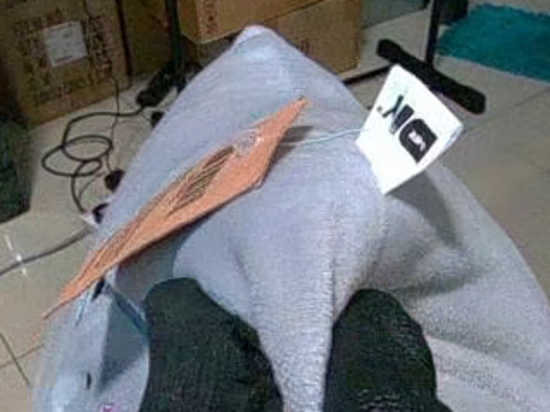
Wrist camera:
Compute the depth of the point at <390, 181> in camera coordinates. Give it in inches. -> 3.9 inches.
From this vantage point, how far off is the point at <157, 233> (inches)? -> 4.8 inches.
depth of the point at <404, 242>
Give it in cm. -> 10.1 centimeters.
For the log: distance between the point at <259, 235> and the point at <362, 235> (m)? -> 0.013 meters.
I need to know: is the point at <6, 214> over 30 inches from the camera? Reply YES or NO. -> YES.
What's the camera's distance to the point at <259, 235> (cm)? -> 8.7 centimeters.
